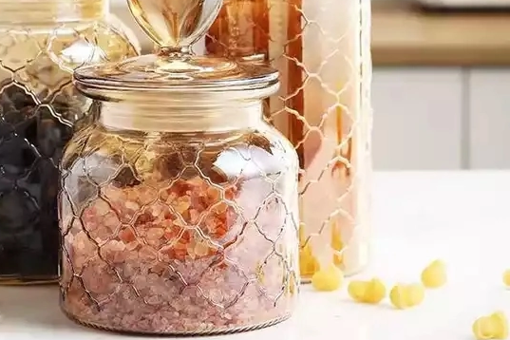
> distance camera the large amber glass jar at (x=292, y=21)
Somewhere near 1.25 m.
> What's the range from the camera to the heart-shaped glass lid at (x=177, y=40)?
Roughly 1.18 m from the viewpoint.
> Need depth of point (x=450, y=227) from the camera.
Close to 1.41 m.
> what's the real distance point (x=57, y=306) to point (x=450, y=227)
Close to 0.32 m.
